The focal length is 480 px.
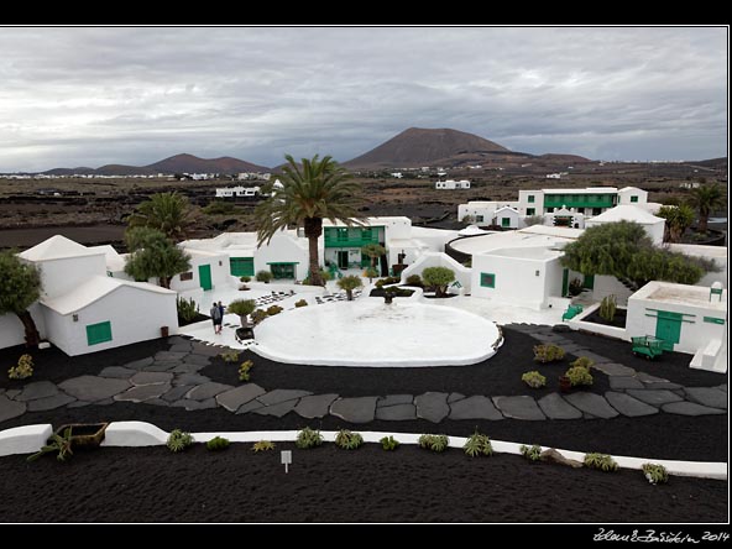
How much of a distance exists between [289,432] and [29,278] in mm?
13267

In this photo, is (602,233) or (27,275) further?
(602,233)

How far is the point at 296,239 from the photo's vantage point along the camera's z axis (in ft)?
107

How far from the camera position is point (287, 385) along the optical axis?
14874 mm

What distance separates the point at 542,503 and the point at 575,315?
15382mm

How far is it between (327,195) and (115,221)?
51.8 m

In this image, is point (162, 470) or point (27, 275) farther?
point (27, 275)

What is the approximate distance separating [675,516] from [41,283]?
71.2 feet

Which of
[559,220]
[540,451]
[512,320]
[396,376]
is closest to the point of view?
[540,451]

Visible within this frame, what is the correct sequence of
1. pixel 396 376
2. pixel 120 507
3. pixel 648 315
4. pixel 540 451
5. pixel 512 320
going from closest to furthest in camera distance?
pixel 120 507, pixel 540 451, pixel 396 376, pixel 648 315, pixel 512 320

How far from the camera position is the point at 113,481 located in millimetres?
9404

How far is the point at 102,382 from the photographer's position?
15.1 m

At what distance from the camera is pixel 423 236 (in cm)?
4174

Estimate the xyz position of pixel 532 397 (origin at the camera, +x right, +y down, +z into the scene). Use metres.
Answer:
(4.76, 3.52, 13.75)

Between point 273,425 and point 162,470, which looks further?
point 273,425

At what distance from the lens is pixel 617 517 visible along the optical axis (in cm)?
821

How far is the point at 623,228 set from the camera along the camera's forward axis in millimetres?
24326

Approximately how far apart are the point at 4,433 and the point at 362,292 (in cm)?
1985

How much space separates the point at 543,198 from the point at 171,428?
211 ft

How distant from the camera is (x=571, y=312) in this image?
22.5m

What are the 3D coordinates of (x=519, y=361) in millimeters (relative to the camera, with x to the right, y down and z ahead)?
(5343, 3027, 16679)

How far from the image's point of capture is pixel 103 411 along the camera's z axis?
1306 cm

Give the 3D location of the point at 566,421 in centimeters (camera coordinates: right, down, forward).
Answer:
(513, 375, 1230)
